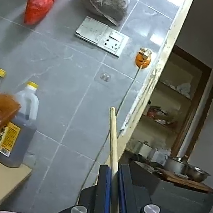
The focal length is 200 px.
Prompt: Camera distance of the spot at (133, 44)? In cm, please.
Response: 68.2

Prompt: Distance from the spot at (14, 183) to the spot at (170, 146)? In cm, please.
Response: 178.7

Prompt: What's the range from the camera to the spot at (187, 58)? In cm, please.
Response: 202.0

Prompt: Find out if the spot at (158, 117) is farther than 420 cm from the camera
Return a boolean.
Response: false

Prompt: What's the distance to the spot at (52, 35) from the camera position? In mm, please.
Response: 653

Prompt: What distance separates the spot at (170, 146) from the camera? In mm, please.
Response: 1980

